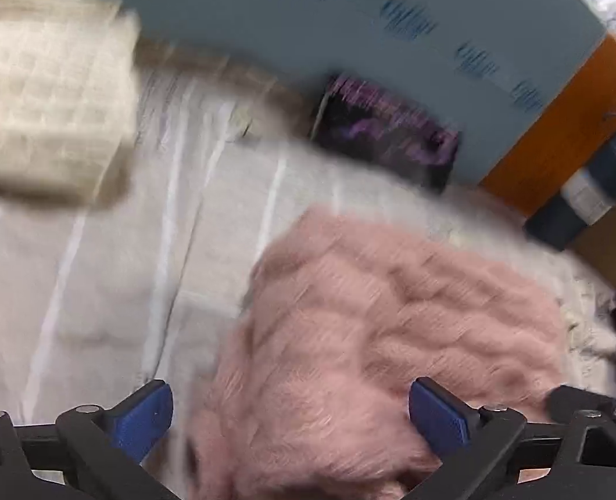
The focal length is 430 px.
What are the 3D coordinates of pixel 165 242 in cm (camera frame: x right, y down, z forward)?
(-7.3, -0.4, 21.7)

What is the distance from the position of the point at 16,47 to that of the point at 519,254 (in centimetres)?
50.9

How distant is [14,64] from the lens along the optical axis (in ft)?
0.644

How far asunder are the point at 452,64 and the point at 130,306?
352mm

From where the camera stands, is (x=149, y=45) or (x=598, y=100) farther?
(x=598, y=100)

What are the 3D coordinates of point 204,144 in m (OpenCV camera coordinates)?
(-0.069, -0.071, 0.281)

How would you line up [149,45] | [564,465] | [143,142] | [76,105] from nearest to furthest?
[564,465] < [76,105] < [143,142] < [149,45]

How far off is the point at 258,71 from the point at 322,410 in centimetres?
31.2

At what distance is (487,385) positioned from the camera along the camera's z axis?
15.1cm

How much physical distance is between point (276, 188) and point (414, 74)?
192mm

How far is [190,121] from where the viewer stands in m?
0.287

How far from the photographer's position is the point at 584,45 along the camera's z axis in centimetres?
36.3

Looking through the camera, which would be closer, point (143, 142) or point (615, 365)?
point (143, 142)

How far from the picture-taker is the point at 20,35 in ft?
0.693

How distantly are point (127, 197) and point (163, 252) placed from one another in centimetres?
4.1

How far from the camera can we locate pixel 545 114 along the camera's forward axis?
0.477 meters

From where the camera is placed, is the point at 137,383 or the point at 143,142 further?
the point at 143,142

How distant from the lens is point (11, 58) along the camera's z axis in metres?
0.198

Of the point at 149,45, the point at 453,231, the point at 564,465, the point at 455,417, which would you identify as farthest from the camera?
the point at 453,231

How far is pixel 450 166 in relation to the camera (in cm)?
43.4

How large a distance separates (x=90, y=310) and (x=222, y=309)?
66 mm

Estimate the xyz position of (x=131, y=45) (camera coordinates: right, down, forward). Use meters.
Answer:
(-0.115, -0.137, 0.248)

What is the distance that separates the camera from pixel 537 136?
0.497 meters
